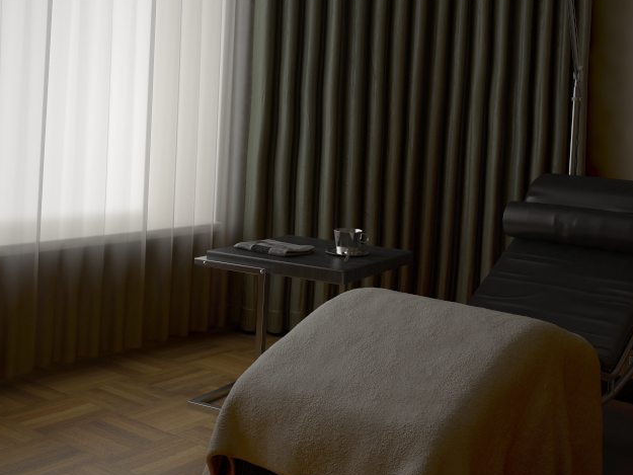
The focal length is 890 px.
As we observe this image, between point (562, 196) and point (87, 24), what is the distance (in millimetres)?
1821

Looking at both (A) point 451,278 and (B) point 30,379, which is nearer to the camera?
(B) point 30,379

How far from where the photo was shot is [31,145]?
10.2 feet

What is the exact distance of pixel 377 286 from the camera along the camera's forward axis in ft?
13.3

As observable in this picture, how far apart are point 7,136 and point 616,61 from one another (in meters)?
2.67

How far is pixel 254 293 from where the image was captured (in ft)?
13.0

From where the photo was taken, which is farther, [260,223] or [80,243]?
[260,223]

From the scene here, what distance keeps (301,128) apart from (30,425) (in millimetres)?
1636

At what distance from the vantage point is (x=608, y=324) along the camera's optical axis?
2741 mm

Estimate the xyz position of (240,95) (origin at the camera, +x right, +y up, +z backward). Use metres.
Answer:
(-0.33, 0.61, -3.86)

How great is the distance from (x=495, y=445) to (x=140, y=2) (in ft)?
7.21

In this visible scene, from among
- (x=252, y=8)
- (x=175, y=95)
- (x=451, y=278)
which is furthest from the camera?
(x=451, y=278)

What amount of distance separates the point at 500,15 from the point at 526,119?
48cm

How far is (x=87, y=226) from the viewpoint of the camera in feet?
11.1

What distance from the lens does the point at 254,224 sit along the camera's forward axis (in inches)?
154

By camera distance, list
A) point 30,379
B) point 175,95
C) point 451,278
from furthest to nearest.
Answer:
1. point 451,278
2. point 175,95
3. point 30,379

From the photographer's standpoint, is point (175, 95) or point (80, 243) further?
point (175, 95)

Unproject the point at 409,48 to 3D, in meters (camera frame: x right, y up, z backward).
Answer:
(0.41, 0.84, -3.89)

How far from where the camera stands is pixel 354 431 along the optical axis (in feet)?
6.50

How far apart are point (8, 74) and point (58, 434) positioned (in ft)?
3.88

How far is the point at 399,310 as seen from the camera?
2329mm

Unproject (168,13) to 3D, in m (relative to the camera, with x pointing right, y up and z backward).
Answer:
(-0.59, 0.88, -3.51)

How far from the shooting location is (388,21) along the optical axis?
389cm
